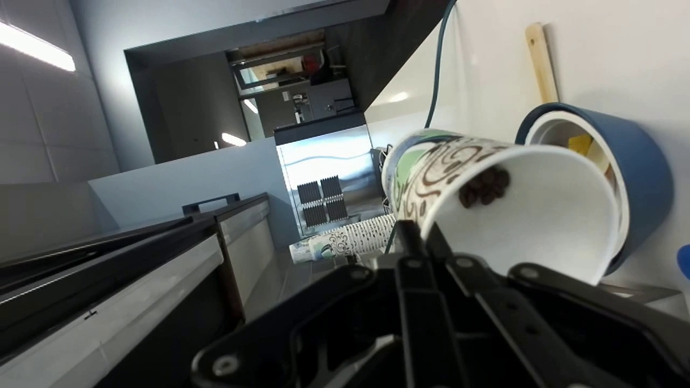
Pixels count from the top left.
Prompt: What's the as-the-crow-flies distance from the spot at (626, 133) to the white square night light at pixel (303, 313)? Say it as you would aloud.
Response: Not in this picture

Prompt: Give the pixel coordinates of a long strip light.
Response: (38, 47)

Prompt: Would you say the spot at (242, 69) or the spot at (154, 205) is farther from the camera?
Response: The spot at (242, 69)

